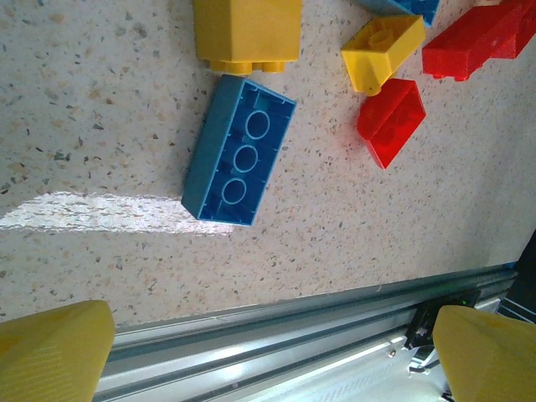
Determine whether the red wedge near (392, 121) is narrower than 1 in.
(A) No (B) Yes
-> (A)
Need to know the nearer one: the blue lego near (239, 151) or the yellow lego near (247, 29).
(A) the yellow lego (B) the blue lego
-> (A)
